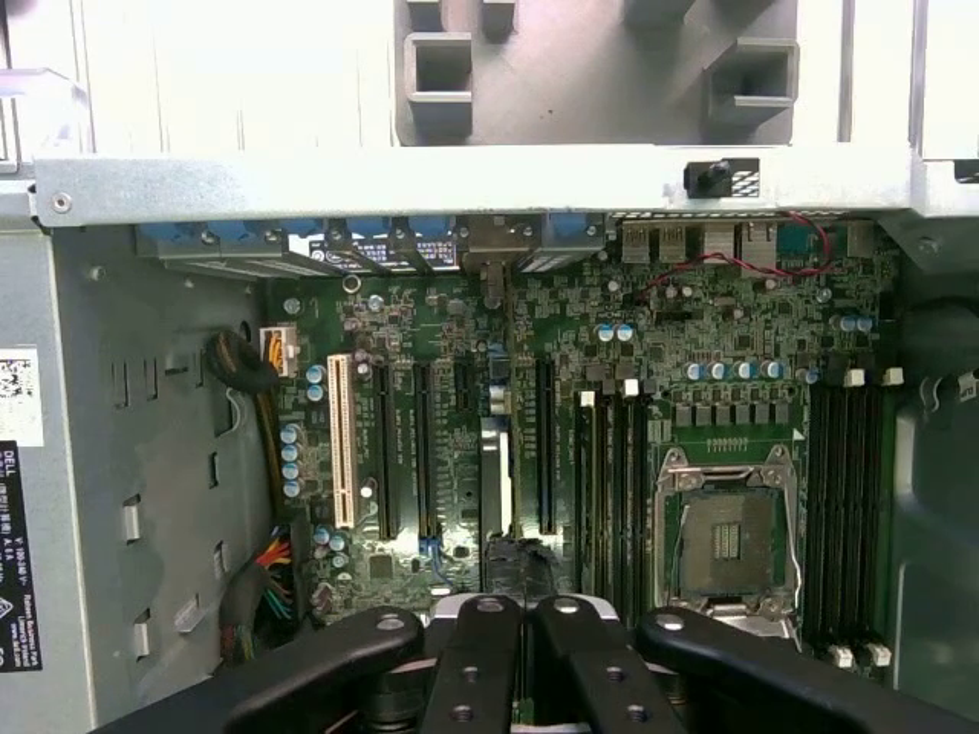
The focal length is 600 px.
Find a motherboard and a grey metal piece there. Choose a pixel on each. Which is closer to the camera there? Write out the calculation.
Motherboard: at (640, 416), depth ≈ 30.9 cm
Grey metal piece there: at (436, 57), depth ≈ 27.5 cm
Comparison: 27.5 < 30.9
Answer: grey metal piece there
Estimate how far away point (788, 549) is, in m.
0.320
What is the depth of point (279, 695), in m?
0.081
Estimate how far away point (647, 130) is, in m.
0.312
